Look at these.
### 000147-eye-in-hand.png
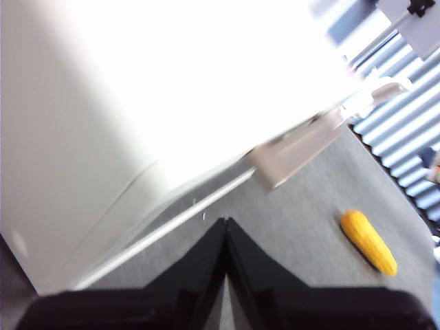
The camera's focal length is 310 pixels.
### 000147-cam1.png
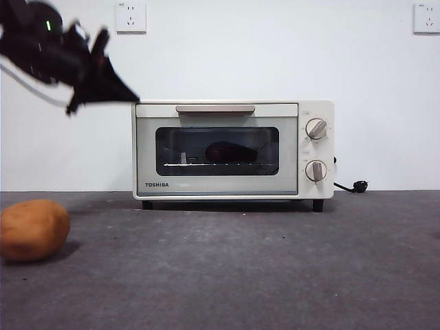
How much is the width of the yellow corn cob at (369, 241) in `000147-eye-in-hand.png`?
47 millimetres.

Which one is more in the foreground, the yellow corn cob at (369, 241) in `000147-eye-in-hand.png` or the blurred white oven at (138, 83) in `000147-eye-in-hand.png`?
The blurred white oven.

